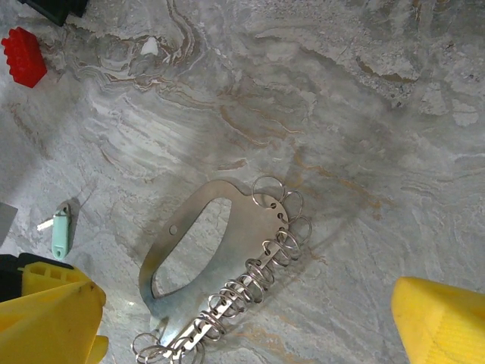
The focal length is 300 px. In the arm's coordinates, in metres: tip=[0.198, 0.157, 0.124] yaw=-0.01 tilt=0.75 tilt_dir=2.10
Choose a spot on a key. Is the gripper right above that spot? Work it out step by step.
Key: at (59, 230)
Going straight down, the gripper lands at: (319, 264)
Error right in the image ≈ -0.252 m
Error up in the image ≈ 0.028 m
Image right, in the arm's axes = (cos(yaw), sin(yaw)) = (cos(-0.01), sin(-0.01)) = (1.000, -0.010)
Image up, in the arm's axes = (-sin(yaw), cos(yaw)) = (0.010, 1.000)
Move = error right × image right + error up × image up = -0.252 × (1.000, -0.010) + 0.028 × (0.010, 1.000) = (-0.252, 0.031) m
Goal = tip + move = (0.198, 0.157) + (-0.252, 0.031) = (-0.054, 0.188) m
Length of the move = √((-0.252)² + 0.031²) = 0.254 m
Lined up (within 0.02 m)? 0.254 ≥ 0.02, so no
